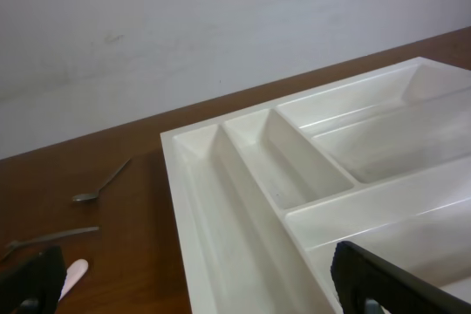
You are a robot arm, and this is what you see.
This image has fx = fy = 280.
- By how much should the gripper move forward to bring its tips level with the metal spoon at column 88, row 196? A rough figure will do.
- Approx. 281 mm.
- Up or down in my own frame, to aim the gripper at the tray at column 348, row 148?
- Down.
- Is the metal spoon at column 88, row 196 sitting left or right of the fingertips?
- Left.
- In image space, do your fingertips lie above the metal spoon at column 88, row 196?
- No.
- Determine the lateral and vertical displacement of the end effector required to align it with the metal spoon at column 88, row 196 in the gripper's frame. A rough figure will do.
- Left: 168 mm, down: 165 mm.
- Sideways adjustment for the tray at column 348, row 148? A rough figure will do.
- Right: 193 mm.
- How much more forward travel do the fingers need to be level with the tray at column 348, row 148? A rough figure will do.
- Approx. 268 mm.
